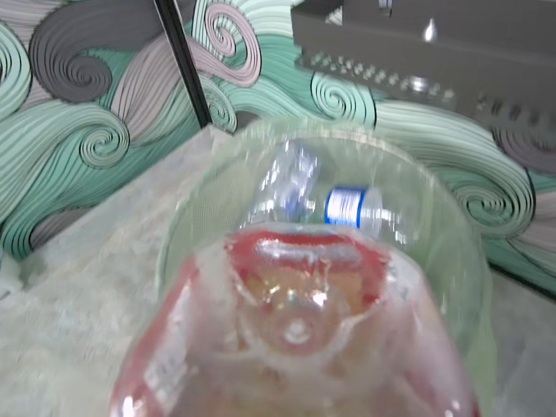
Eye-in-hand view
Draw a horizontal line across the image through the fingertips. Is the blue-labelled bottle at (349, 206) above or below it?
above
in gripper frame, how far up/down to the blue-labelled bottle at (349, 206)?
down: 9.7 centimetres
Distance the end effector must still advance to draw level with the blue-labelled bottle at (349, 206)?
~21.7 centimetres
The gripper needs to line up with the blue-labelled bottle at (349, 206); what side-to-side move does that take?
right: 6.1 centimetres
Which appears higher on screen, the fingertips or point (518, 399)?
the fingertips
